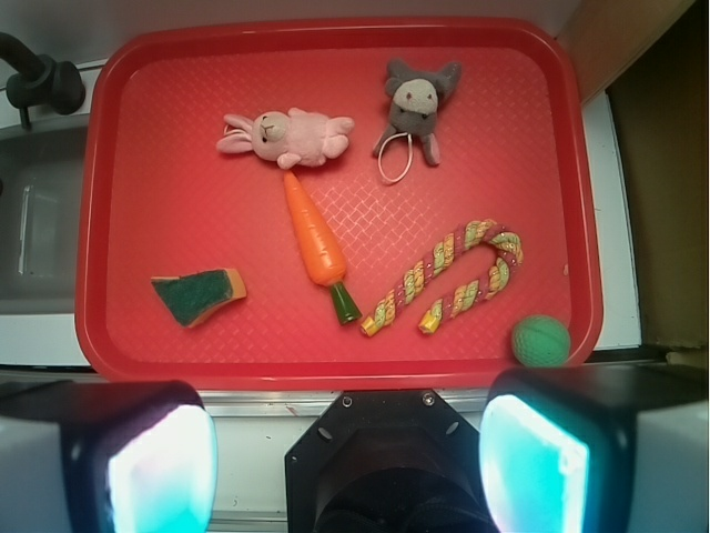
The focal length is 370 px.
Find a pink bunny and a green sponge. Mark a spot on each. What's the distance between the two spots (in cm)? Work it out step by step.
Pink bunny: at (287, 136), depth ≈ 28.0 cm
Green sponge: at (199, 297), depth ≈ 27.0 cm
Difference in the image plane ≈ 13.9 cm
Depth difference = 28.0 - 27.0 = 1.0 cm
Distance = √(difference in the image plane² + depth difference²) = √(13.9² + 1.0²) = 13.9 cm
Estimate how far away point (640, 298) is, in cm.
29.1
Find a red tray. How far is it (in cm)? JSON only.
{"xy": [154, 89], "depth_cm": 32.8}
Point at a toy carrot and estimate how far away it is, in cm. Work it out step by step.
Location: (315, 238)
Opposite edges: (292, 173), (347, 323)
Apparent size = √((347 - 292)² + (323 - 173)²) = 160 px
True size ≈ 12.8 cm
Distance from the camera = focal length × true size / apparent size = 370 × 12.8 / 160 = 29.6 cm
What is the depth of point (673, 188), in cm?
24.8
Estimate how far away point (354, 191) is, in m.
0.30
